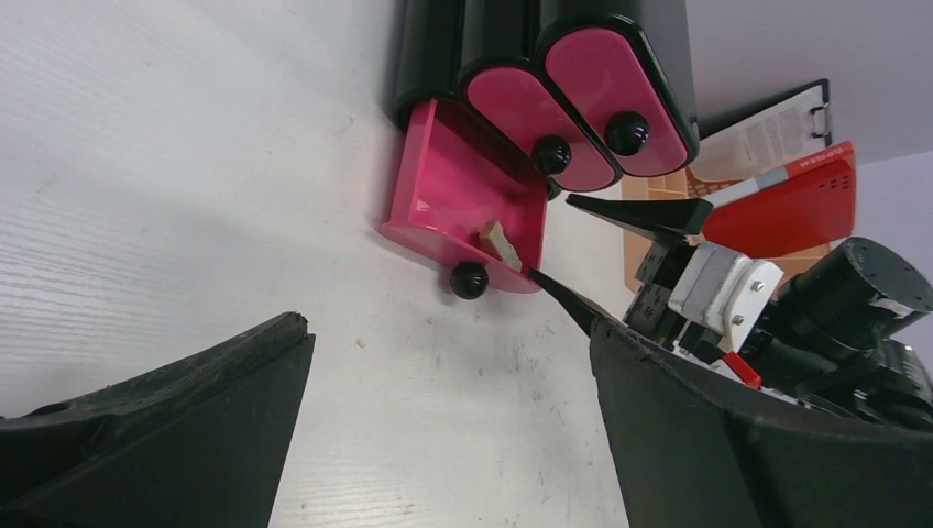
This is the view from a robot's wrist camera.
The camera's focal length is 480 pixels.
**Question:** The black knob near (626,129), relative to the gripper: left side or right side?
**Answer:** Should be right.

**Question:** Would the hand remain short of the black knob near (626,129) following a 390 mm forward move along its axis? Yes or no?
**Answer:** No

